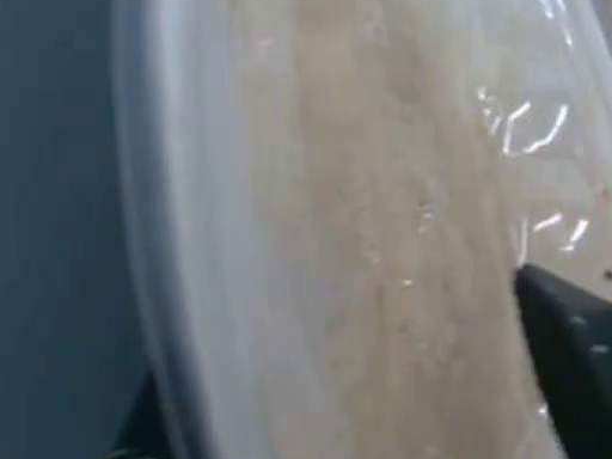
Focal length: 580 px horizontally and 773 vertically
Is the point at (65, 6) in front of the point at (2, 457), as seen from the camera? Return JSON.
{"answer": false}
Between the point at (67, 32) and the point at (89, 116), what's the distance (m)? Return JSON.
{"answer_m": 0.016}
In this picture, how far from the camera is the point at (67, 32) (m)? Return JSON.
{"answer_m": 0.143}
